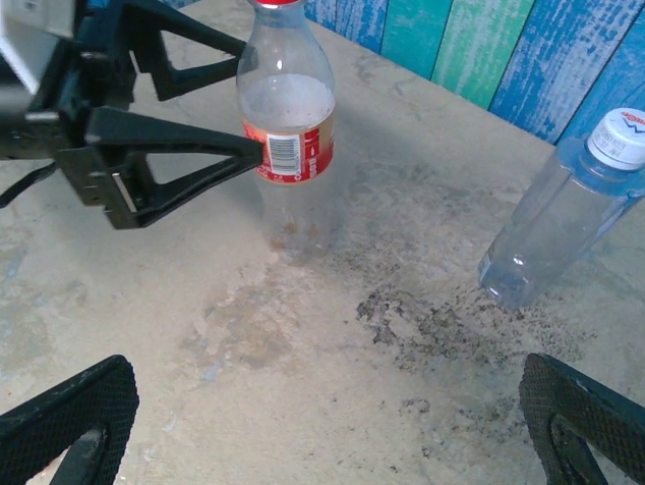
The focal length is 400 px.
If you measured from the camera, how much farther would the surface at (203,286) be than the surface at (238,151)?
147 mm
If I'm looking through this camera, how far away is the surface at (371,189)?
431 mm
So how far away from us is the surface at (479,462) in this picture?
282 mm
